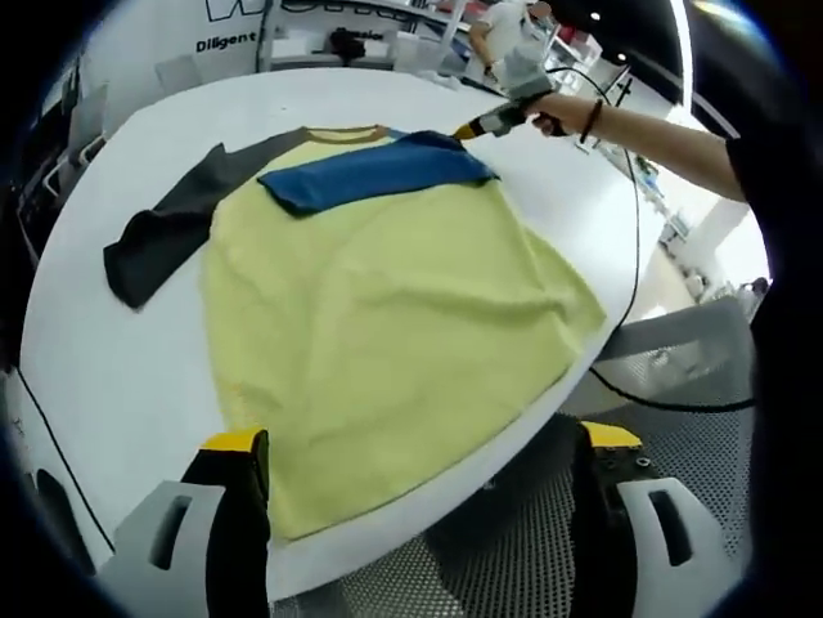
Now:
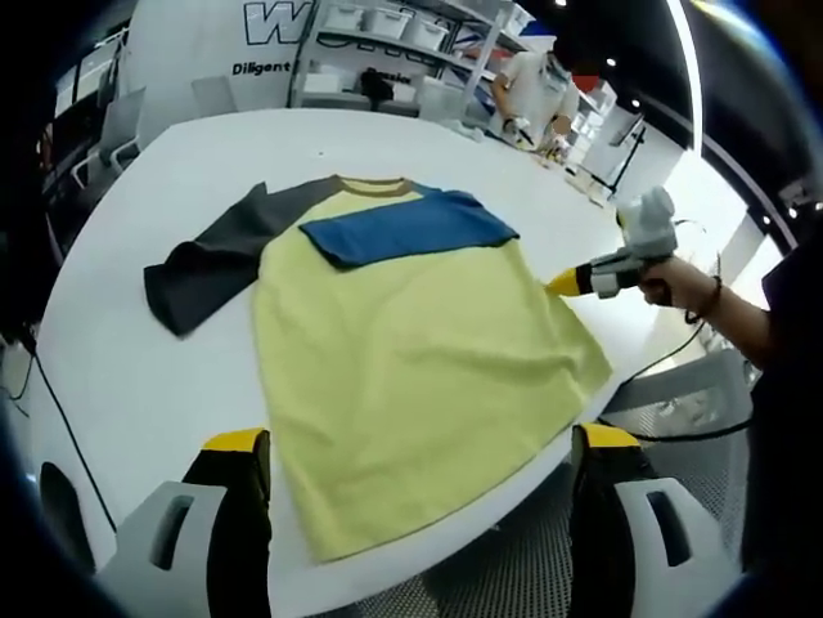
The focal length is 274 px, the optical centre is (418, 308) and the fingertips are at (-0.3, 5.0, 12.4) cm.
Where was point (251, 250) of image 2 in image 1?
[204, 209]
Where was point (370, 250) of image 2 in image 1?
[332, 194]
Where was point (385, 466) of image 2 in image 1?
[347, 430]
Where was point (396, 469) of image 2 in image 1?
[360, 432]
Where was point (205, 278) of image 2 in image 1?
[159, 246]
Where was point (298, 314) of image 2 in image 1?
[251, 268]
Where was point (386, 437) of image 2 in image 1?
[346, 395]
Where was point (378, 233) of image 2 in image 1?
[342, 177]
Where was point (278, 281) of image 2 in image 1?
[230, 236]
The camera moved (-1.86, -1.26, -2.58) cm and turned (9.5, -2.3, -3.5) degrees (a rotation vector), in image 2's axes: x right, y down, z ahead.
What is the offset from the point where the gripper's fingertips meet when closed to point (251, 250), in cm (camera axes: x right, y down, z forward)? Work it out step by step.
Same point in image 1: (204, 209)
Lens distortion: too large to triangulate
Depth by eye: about 23.0 cm
Right of the camera: about -16.5 cm
Down from the camera: about -5.8 cm
Offset = (right, down, depth) - fingertips = (-16.5, -5.8, 23.0) - (-0.3, 5.0, 12.4) = (-16.2, -10.8, 10.6) cm
Is that point where the fingertips would close? no
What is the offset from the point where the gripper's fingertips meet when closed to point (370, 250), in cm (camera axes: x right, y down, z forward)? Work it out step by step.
Same point in image 1: (332, 194)
Lens distortion: too large to triangulate
Depth by eye: about 28.0 cm
Right of the camera: about -5.0 cm
Down from the camera: about -6.1 cm
Offset = (right, down, depth) - fingertips = (-5.0, -6.1, 28.0) - (-0.3, 5.0, 12.4) = (-4.7, -11.1, 15.6) cm
Is that point where the fingertips would close? no
